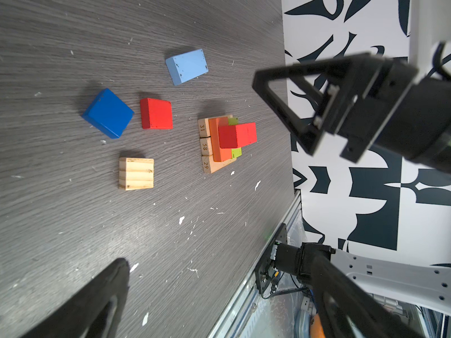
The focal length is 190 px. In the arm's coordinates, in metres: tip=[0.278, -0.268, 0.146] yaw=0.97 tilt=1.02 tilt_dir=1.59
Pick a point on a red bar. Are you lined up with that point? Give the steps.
Red bar: at (236, 134)
Going straight down, the gripper lands at: (101, 226)
Error right in the image ≈ 0.141 m
Error up in the image ≈ 0.093 m
Image right, in the arm's axes = (cos(yaw), sin(yaw)) = (cos(0.97), sin(0.97)) = (0.565, 0.825)
Image up, in the arm's axes = (-sin(yaw), cos(yaw)) = (-0.825, 0.565)
Move = error right * image right + error up * image up = 0.141 * (0.565, 0.825) + 0.093 * (-0.825, 0.565) = (0.003, 0.169) m
Target = tip + move = (0.278, -0.268) + (0.003, 0.169) = (0.281, -0.099) m
Distance to move = sqrt(0.003^2 + 0.169^2) = 0.169 m
Lined up (within 0.02 m)? 0.169 >= 0.02, so no
